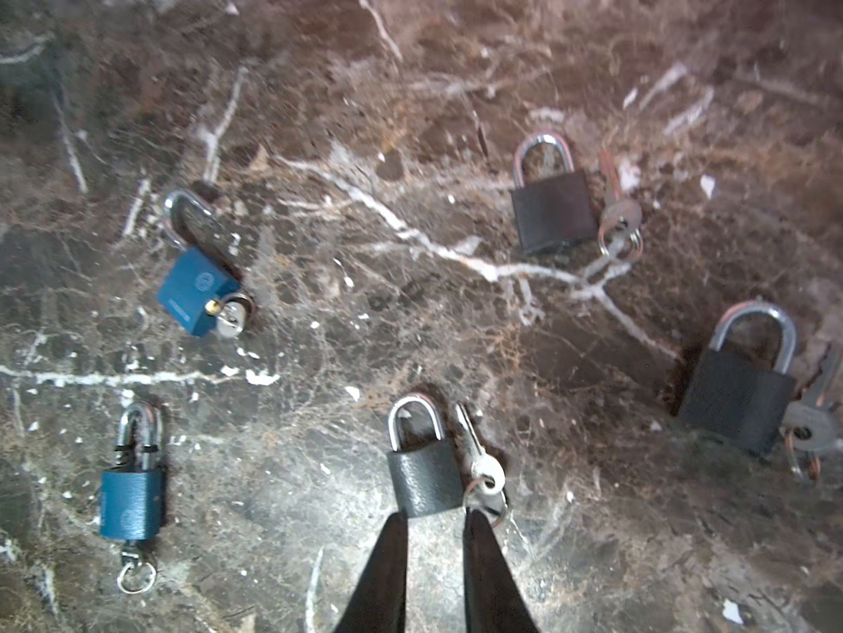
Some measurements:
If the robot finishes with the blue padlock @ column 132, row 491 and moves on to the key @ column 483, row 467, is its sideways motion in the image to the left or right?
right
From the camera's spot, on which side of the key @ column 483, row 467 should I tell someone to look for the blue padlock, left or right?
left
